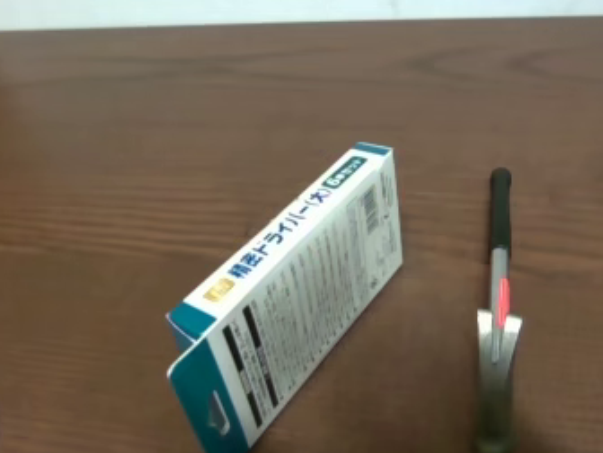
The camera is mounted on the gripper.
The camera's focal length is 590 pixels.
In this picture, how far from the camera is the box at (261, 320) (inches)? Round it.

approximately 9 in

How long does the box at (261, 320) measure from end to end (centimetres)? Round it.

approximately 14 cm

